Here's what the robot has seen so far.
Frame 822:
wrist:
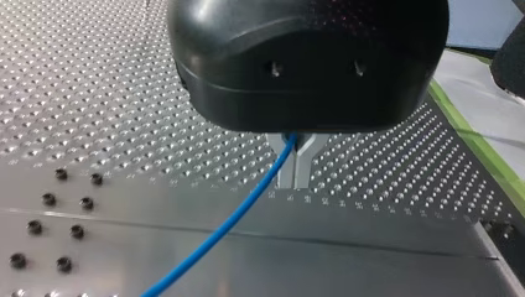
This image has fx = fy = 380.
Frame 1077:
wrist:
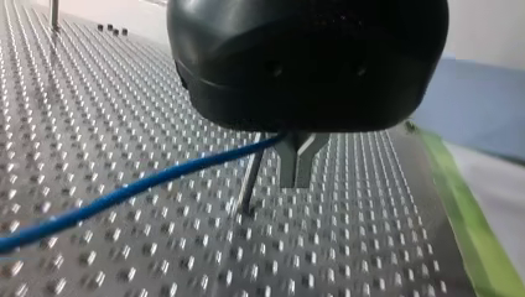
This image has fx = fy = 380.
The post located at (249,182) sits 24.0cm from the camera.
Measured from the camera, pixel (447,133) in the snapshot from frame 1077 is 68.0cm away.
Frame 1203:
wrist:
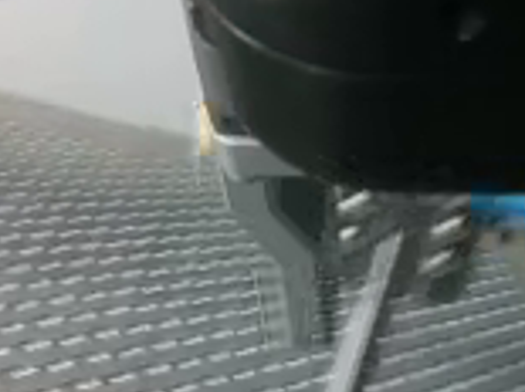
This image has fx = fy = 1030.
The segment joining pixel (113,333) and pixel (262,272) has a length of 10.9cm.
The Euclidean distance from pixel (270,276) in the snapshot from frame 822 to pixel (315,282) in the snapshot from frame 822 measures 3.9cm.
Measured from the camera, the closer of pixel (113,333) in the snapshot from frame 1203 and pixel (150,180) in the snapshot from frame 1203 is pixel (113,333) in the snapshot from frame 1203.
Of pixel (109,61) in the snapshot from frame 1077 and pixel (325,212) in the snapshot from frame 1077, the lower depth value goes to pixel (325,212) in the snapshot from frame 1077.
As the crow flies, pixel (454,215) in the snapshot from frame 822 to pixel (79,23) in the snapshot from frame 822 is 58.6cm.
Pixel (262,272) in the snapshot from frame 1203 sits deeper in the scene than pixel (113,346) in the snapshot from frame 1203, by 10.5cm.
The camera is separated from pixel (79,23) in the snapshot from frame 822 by 57.1cm.
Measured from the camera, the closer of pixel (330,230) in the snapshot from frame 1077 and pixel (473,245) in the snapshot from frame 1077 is pixel (330,230) in the snapshot from frame 1077.
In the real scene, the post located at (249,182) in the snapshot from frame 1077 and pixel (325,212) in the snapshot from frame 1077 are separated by 6.6cm, point to point.
